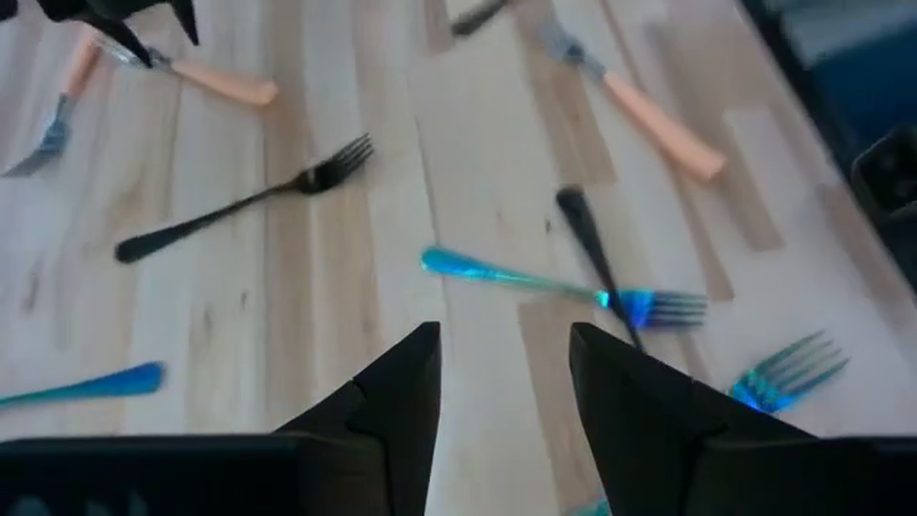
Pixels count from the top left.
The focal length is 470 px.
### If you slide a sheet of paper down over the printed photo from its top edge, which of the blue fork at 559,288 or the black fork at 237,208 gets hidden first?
the black fork

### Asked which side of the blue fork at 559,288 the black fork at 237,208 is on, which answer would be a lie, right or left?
right

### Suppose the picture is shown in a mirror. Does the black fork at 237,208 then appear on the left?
no

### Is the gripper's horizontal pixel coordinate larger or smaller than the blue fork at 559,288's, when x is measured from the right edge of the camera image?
larger

